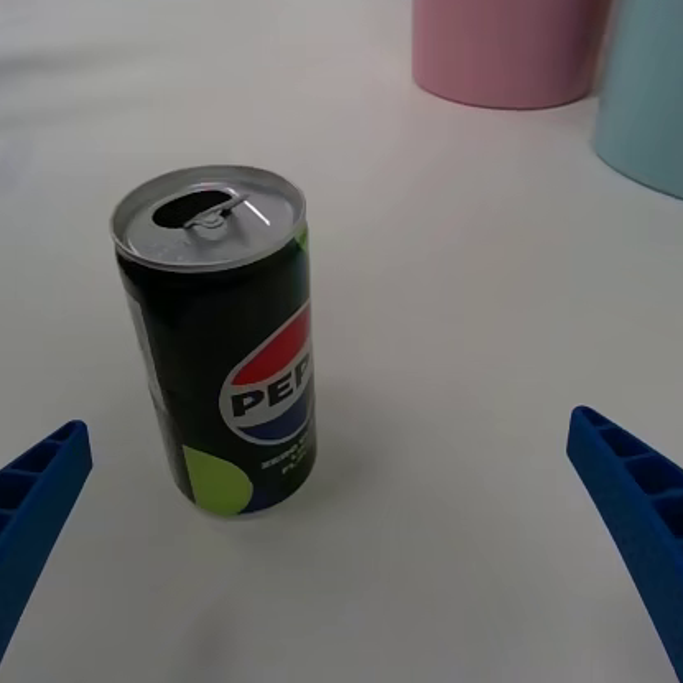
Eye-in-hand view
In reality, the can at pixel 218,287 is 1.9 inches wide.
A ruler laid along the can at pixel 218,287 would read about 4.4 inches.
